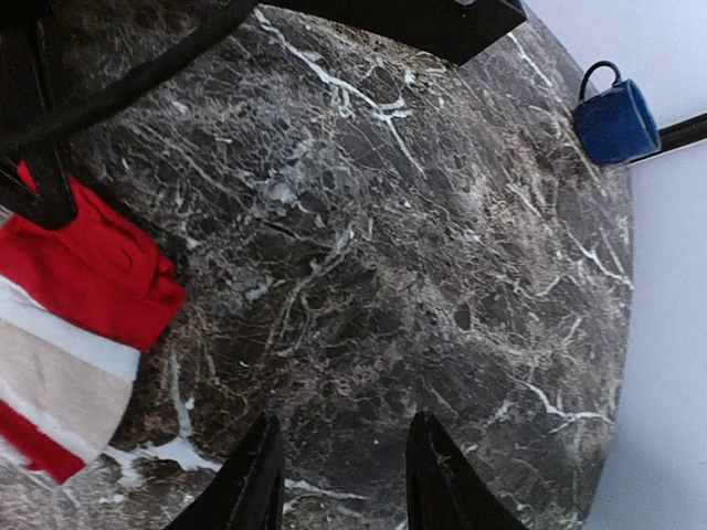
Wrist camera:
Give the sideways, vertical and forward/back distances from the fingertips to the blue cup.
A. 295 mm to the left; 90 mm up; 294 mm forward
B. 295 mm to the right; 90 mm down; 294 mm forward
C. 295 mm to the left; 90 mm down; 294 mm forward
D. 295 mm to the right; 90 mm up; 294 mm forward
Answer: D. 295 mm to the right; 90 mm up; 294 mm forward
